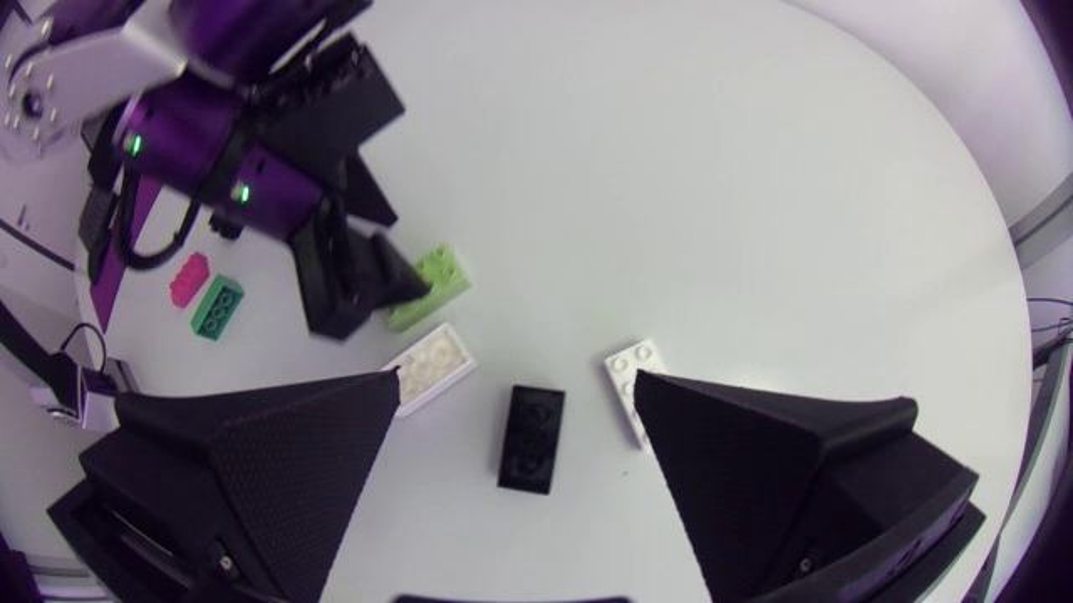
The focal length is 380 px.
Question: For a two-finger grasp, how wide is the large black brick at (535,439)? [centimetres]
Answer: 3.0 centimetres

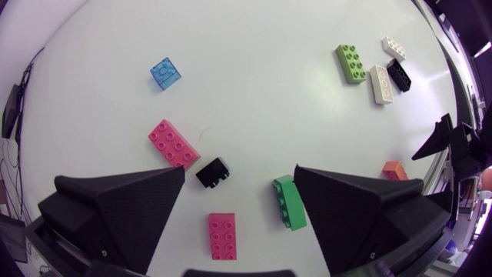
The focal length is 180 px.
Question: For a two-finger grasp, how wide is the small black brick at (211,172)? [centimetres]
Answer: 2.1 centimetres

